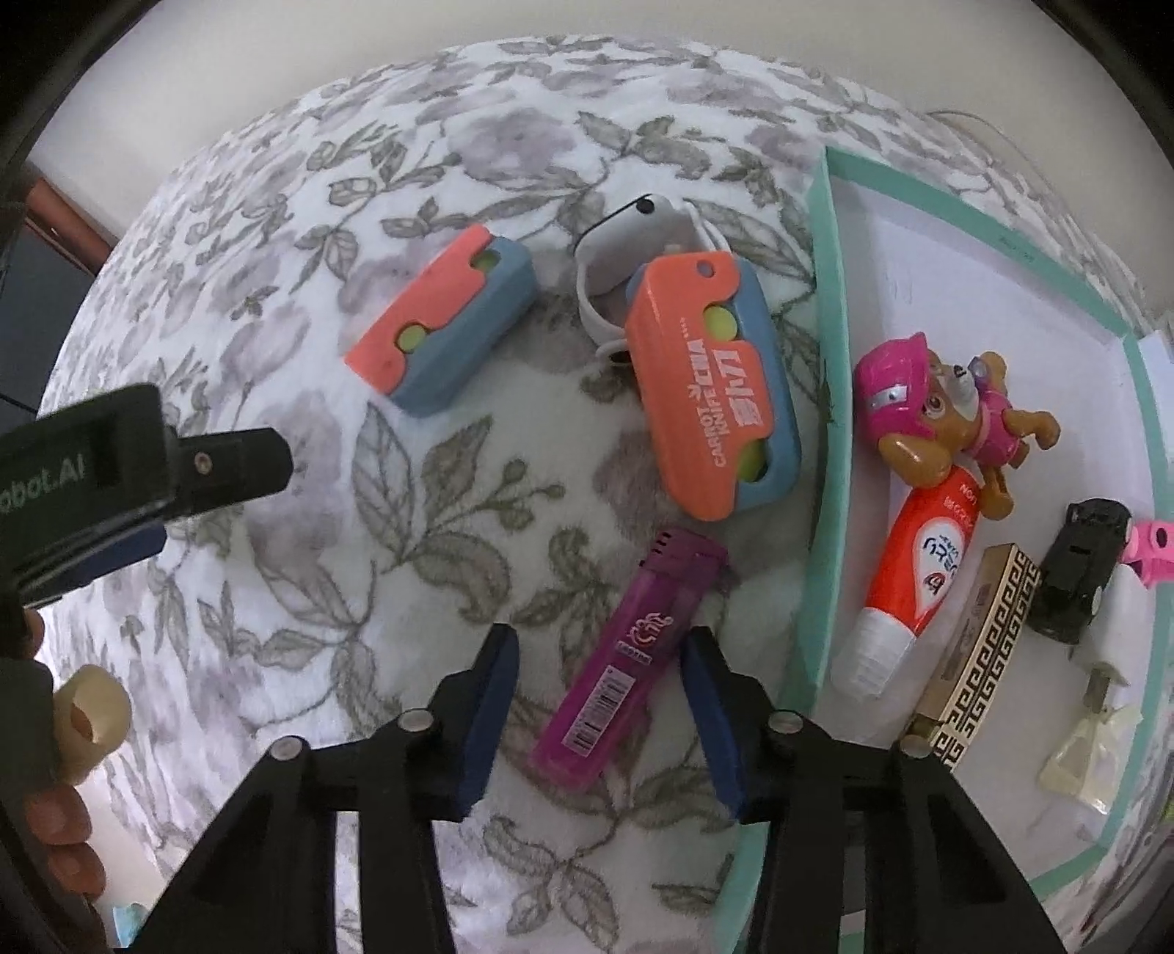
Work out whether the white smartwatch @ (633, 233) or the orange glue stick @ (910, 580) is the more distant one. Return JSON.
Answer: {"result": "white smartwatch"}
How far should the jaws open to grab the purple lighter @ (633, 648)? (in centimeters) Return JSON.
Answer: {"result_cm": 1.9}
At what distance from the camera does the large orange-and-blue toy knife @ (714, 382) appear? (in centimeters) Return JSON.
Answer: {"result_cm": 10.7}
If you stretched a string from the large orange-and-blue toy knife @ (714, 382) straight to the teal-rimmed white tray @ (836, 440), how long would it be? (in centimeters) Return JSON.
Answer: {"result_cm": 3.7}
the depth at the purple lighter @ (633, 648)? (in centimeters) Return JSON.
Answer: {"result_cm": 11.6}
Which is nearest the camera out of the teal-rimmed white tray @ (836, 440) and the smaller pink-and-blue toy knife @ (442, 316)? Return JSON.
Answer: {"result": "teal-rimmed white tray"}
